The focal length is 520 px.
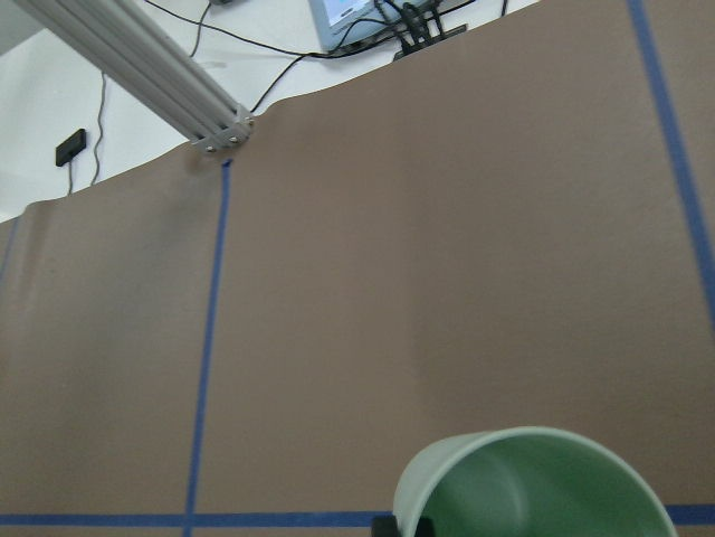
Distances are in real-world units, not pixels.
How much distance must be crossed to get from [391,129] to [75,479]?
389mm

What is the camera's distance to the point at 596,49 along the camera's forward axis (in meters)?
0.402

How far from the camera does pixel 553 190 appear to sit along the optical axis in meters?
0.367

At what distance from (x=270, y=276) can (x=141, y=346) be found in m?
0.130

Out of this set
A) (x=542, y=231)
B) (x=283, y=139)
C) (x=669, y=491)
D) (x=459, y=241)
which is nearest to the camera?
(x=669, y=491)

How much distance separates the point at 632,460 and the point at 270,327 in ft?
0.861

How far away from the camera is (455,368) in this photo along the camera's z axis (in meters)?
0.356

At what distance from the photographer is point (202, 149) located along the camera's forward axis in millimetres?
492

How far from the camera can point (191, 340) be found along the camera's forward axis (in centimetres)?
42.9

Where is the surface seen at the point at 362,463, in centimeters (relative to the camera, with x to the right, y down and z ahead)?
(0.3, 13.5, 35.4)

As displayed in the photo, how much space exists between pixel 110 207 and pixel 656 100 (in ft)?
1.584

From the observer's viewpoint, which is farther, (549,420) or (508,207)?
(508,207)

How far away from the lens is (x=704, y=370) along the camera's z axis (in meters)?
0.308

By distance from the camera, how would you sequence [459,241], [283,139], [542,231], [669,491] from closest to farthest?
[669,491] → [542,231] → [459,241] → [283,139]

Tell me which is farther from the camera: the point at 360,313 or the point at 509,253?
the point at 360,313

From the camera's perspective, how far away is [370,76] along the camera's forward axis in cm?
45.8

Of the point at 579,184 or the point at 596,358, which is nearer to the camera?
the point at 596,358

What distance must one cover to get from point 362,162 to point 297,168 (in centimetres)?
6.0

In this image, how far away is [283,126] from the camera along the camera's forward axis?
481mm

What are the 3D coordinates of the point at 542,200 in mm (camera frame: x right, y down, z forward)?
(132, -47, 368)

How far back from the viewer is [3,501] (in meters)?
0.431

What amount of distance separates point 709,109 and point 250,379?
0.372 meters

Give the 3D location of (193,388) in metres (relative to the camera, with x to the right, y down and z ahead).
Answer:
(-0.131, 0.098, 0.413)
